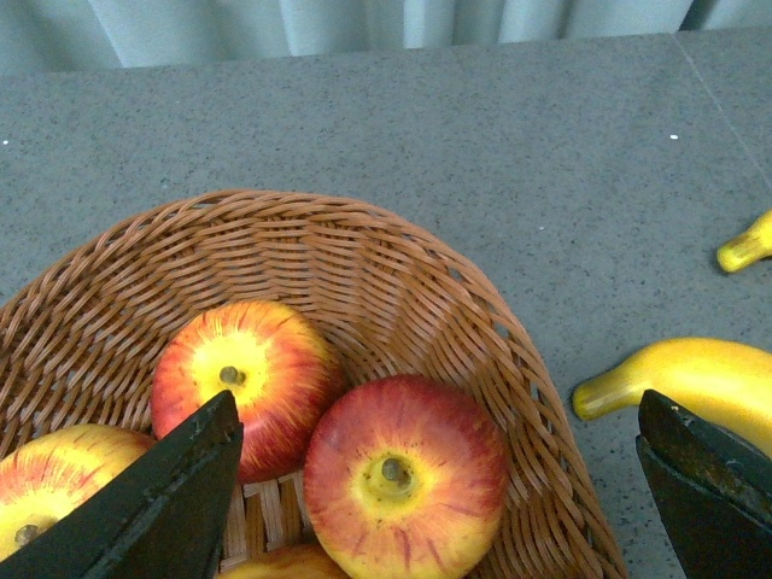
Using the camera's axis convention (x right, y down, z forward), give the vector in inches that goes from the gripper's fingertips to the yellow banana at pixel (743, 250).
7.5, -1.9, 6.5
